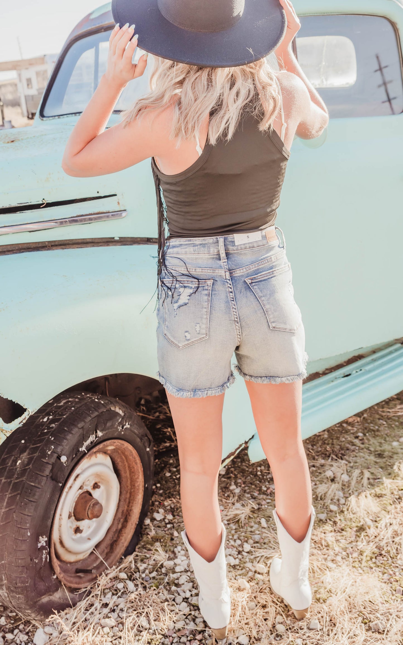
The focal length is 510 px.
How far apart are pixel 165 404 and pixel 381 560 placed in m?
1.17

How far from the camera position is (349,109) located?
2.41m

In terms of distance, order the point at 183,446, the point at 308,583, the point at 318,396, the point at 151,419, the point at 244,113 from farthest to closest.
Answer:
the point at 151,419 → the point at 318,396 → the point at 308,583 → the point at 183,446 → the point at 244,113

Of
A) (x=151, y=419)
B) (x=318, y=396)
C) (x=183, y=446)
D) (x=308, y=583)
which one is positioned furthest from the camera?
(x=151, y=419)

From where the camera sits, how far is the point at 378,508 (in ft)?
7.42

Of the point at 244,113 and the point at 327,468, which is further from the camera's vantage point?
the point at 327,468

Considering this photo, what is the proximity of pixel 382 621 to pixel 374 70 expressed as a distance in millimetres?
2413

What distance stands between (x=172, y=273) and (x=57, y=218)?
713 millimetres

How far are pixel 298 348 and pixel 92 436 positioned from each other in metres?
0.77

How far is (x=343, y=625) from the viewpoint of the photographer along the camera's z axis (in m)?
1.73

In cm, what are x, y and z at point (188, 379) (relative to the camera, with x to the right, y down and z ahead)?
(-3, 15, 131)

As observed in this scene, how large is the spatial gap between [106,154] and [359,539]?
1809mm

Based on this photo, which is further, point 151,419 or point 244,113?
point 151,419

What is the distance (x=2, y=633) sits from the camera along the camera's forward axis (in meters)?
1.76

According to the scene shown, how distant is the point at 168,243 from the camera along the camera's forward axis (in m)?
1.36

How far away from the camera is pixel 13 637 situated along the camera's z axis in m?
1.74

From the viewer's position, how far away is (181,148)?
114 centimetres

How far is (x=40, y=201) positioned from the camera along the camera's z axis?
70.7 inches

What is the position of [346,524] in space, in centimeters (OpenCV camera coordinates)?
(62, 87, 219)

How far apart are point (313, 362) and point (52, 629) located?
1.51 meters

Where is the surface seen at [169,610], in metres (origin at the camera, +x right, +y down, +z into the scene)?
(-0.11, 1.03, 1.82)

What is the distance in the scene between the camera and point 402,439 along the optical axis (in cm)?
279

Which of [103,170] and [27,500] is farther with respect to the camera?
[27,500]
